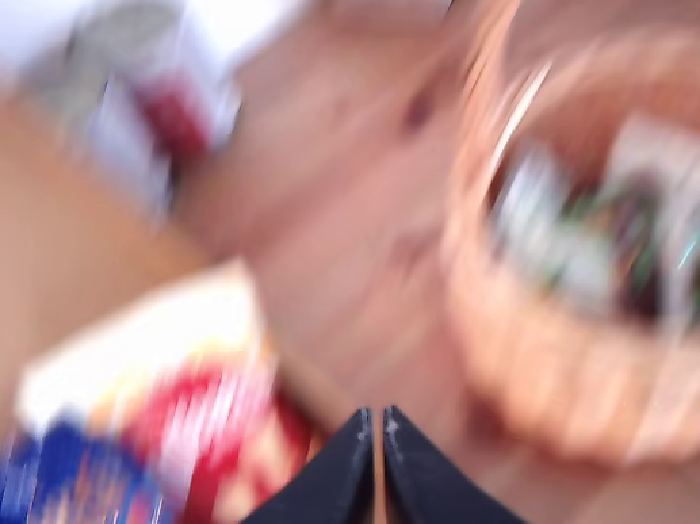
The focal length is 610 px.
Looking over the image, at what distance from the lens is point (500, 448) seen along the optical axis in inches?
13.18

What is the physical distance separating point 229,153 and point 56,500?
0.312 m

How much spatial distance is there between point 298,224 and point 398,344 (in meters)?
0.131

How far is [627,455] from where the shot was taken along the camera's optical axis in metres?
0.318

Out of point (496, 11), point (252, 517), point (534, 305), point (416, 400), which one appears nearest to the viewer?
point (252, 517)

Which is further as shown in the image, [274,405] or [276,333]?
[276,333]

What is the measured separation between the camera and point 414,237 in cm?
43.0

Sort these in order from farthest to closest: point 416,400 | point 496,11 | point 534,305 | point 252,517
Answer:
point 496,11, point 416,400, point 534,305, point 252,517

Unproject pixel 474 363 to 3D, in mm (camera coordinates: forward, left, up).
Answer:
(359, -74, -60)

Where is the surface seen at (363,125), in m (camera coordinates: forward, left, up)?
(0.505, -0.011, 0.111)

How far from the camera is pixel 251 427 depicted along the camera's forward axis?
310mm

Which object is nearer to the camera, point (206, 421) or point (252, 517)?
point (252, 517)

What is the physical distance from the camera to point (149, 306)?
0.316 metres

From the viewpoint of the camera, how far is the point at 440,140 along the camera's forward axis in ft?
1.565

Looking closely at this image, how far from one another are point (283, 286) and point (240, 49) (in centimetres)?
24.1

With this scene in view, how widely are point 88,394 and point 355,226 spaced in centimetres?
21.6

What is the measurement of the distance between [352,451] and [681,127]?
350 mm

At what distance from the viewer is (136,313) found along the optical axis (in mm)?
314

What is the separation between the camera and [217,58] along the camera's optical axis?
0.534 m

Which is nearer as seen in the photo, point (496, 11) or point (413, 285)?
point (413, 285)

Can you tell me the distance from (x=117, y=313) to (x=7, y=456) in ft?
0.290

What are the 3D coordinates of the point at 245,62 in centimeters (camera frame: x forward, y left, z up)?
(56.7, 9.4, 18.0)

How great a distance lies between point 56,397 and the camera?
303 millimetres
